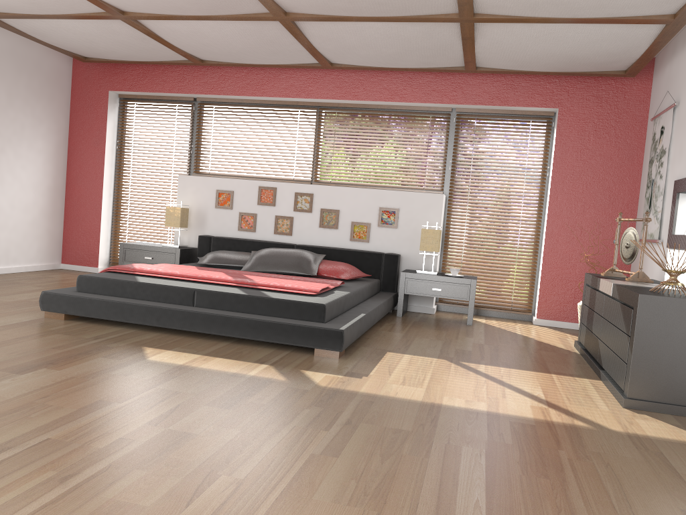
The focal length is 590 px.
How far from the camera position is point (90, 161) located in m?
6.90

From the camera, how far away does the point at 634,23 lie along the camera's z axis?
4046 millimetres

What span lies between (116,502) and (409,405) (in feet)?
4.95

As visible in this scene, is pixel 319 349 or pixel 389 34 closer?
pixel 319 349

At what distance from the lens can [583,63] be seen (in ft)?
16.3

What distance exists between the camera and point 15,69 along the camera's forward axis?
6088mm

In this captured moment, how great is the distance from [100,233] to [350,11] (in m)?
4.17

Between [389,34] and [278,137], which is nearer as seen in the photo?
[389,34]

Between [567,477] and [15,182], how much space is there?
6105mm

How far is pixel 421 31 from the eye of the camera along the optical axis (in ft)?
15.1

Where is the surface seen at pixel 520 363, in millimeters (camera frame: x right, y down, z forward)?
(1197, 715, 3998)

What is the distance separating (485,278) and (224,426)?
4233mm

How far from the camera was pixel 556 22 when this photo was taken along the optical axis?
13.7ft

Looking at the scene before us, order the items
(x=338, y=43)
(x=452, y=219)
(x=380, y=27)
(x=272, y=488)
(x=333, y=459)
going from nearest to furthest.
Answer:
(x=272, y=488) < (x=333, y=459) < (x=380, y=27) < (x=338, y=43) < (x=452, y=219)

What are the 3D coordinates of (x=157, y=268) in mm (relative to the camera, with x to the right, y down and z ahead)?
(-1436, 85, 4589)

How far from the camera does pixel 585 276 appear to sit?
4.72m

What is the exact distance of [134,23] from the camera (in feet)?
16.5

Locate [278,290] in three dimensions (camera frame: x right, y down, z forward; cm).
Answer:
(-46, 23, 420)

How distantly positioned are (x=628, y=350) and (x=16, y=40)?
20.6 ft

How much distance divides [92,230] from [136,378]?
4.54 meters

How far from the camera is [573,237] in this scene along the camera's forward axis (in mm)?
5718

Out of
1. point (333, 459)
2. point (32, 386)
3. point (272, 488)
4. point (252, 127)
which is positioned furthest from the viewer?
point (252, 127)

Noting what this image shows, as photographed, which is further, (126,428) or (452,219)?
(452,219)
